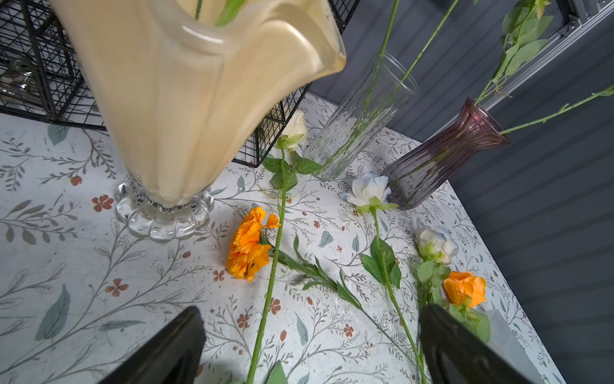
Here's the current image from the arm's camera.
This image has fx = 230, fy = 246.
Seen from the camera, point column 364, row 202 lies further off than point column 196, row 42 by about 32 centimetres.
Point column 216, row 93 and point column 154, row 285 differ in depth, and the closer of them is point column 216, row 93.
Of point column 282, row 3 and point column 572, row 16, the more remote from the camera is point column 572, row 16.
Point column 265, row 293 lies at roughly 26 centimetres from the camera.
